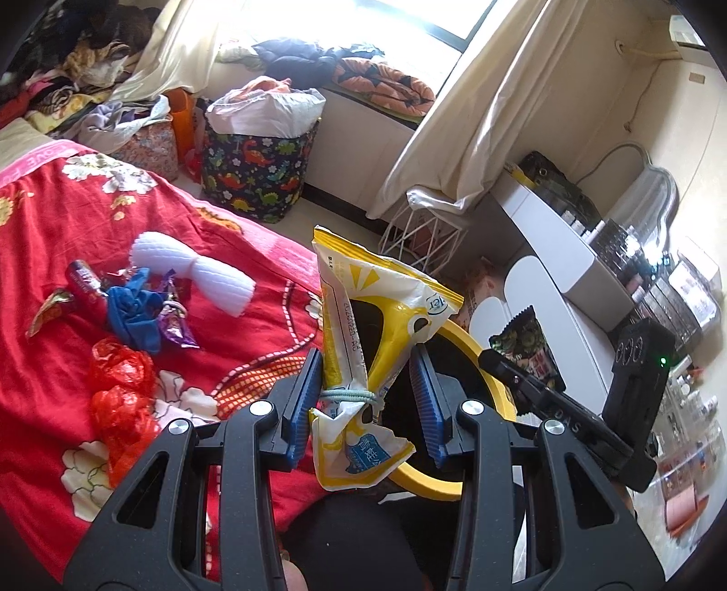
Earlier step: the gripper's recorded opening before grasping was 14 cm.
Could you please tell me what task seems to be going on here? Picking up and tidying small items
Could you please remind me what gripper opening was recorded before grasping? The recorded gripper opening before grasping was 14 cm.
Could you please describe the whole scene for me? This is a bright, cluttered bedroom where a dark two-jawed gripper is holding a yellow and white packet with a band around it. A bed with red floral bedding is on the left, with several small items lying on it. Piles of clothes, pale curtains and a white dressing table with a mirror are further back.
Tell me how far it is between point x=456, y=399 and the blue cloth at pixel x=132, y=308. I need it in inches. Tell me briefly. 9.5 inches or so.
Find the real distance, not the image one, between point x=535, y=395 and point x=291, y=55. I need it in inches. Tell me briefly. Roughly 64.9 inches.
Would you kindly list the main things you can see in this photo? I can see a gripper, a packet, a bed with red bedding, a few small items on the bed, a yellow-rimmed round container, piles of clothes, curtains, a window and a dressing table with a mirror.
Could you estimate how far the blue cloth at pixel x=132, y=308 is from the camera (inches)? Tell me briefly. Close to 6.9 inches.
